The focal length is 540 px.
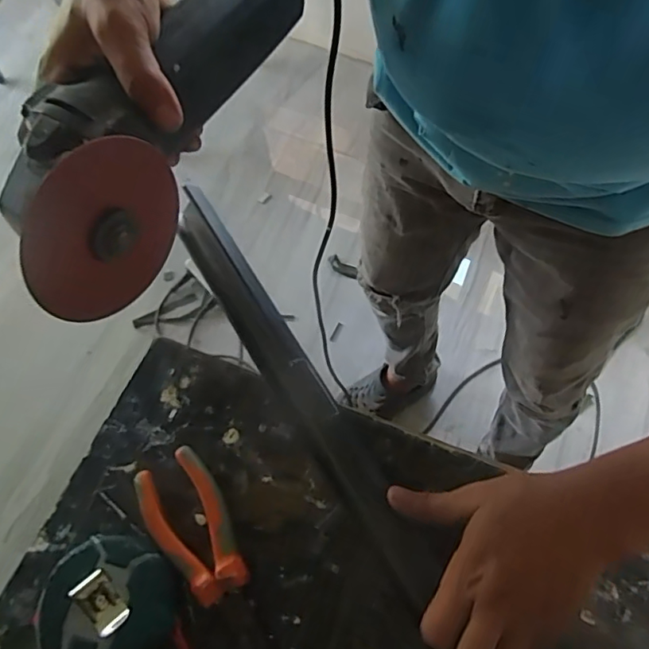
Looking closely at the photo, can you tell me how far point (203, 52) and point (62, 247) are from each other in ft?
0.524

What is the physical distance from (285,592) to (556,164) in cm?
33.5

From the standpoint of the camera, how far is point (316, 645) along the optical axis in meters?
0.361

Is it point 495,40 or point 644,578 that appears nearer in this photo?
point 495,40

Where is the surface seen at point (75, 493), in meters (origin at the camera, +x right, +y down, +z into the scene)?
(-0.184, 0.126, 0.414)

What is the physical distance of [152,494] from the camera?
39.6 centimetres

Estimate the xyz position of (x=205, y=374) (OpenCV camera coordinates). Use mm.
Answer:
(-95, 41, 446)

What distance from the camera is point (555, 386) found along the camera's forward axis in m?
0.664

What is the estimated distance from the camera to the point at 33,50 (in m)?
1.873

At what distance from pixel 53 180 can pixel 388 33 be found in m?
0.207

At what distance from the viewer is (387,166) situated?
59.3 centimetres

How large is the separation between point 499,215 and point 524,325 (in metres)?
0.176

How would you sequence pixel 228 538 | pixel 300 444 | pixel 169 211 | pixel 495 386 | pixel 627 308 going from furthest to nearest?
pixel 495 386 > pixel 627 308 > pixel 300 444 > pixel 228 538 > pixel 169 211

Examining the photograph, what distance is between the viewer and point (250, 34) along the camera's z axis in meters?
0.381

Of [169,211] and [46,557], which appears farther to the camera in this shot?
[46,557]

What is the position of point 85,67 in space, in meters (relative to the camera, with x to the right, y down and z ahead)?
(-0.139, -0.151, 0.334)

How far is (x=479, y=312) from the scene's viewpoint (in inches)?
51.38

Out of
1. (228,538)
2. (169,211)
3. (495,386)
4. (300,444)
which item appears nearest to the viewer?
(169,211)

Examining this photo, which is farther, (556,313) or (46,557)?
(556,313)

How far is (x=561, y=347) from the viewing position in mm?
618

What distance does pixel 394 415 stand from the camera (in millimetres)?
1174

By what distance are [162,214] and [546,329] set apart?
0.452 meters

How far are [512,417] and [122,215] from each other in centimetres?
74.8
